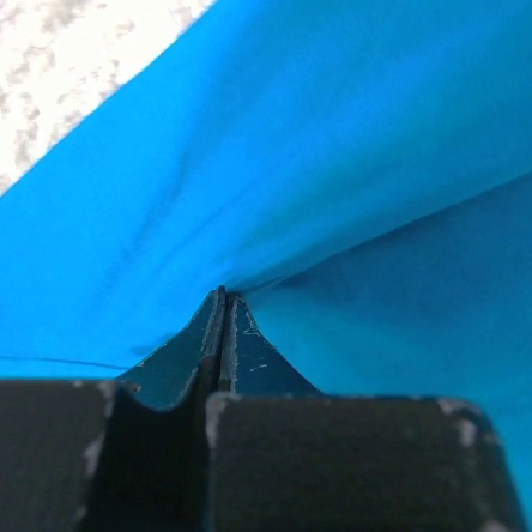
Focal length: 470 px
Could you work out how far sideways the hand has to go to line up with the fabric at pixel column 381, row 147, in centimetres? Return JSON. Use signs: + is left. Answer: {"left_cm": -4.4}
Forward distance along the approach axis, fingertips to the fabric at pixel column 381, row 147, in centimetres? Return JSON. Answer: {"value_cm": 2.8}
